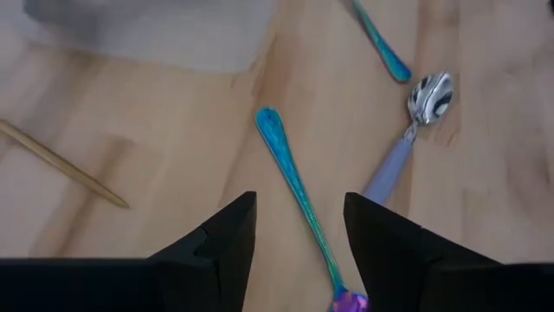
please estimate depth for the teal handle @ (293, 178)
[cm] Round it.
20 cm or so.
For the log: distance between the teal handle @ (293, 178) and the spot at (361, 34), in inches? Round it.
They're about 7 in apart.
